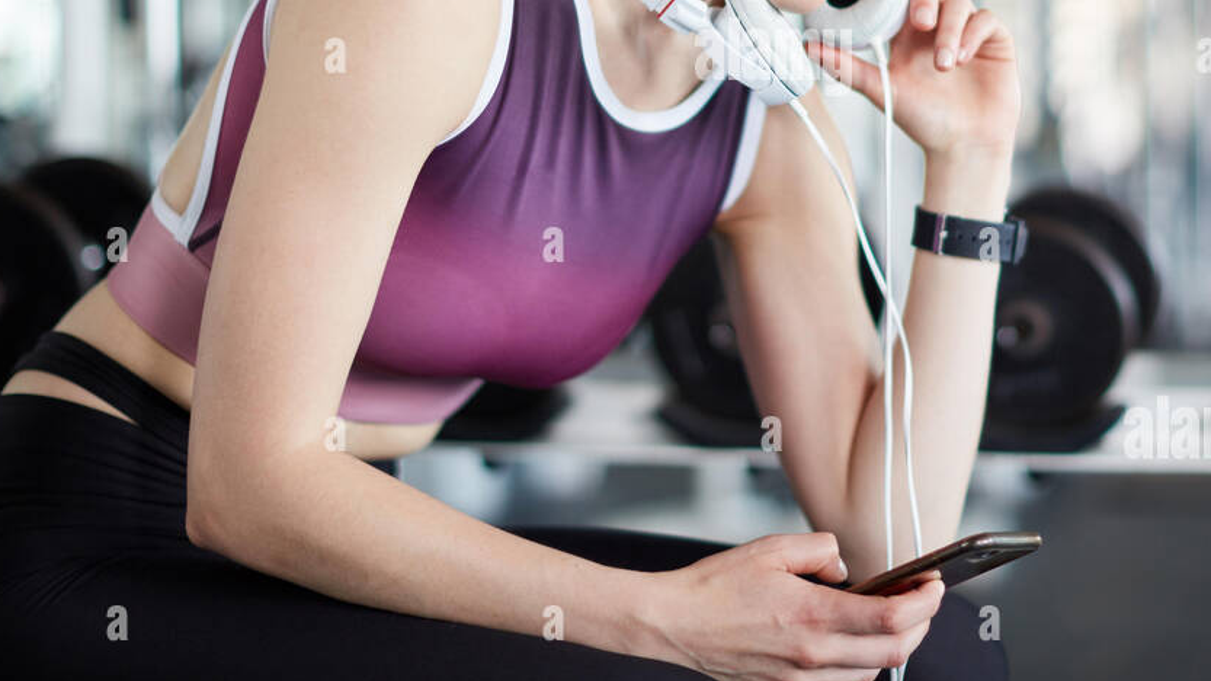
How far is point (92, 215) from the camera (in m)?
2.270
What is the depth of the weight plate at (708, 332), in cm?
200.0
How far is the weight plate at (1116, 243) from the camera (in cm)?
213.3
